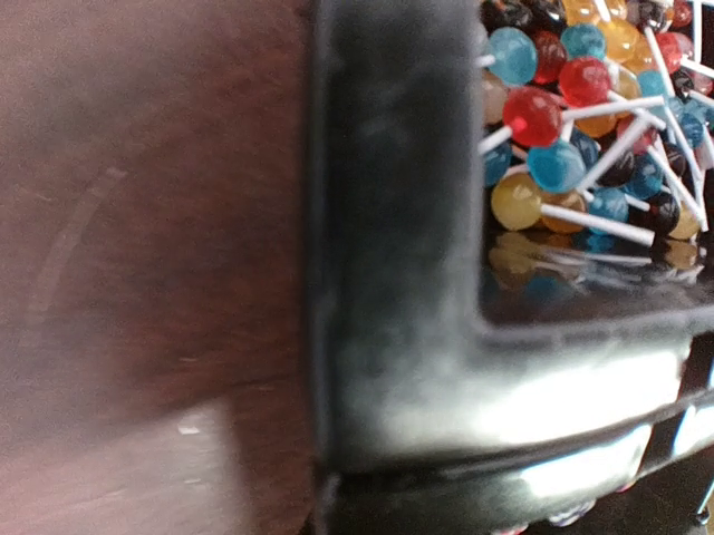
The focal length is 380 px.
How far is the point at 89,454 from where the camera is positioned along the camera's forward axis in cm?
8.5

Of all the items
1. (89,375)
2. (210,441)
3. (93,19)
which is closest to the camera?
(93,19)

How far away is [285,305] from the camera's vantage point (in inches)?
4.23

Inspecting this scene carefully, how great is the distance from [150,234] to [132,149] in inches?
0.87

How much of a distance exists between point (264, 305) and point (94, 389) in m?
0.057

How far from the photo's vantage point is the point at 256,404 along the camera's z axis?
0.110 metres

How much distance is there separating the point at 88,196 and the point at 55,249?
0.053 ft

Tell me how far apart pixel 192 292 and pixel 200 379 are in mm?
26

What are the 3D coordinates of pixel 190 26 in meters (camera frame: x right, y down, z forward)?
(-0.046, -0.066, 0.075)

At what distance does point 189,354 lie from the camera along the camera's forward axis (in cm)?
9.6

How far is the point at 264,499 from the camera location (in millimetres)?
119

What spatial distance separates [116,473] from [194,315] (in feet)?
0.201

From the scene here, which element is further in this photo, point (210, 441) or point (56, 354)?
point (210, 441)

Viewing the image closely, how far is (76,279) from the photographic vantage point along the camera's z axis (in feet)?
0.251

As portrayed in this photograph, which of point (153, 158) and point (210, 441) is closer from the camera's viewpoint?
point (153, 158)

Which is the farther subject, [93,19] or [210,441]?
[210,441]

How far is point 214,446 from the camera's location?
105 mm

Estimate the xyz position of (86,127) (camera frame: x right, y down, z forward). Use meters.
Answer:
(-0.069, -0.037, 0.070)

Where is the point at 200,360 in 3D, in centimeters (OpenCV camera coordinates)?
(-4.7, 2.3, 9.8)

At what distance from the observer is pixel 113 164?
7.6 centimetres

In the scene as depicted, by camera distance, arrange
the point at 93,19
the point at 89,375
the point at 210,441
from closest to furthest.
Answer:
1. the point at 93,19
2. the point at 89,375
3. the point at 210,441

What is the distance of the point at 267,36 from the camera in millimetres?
86
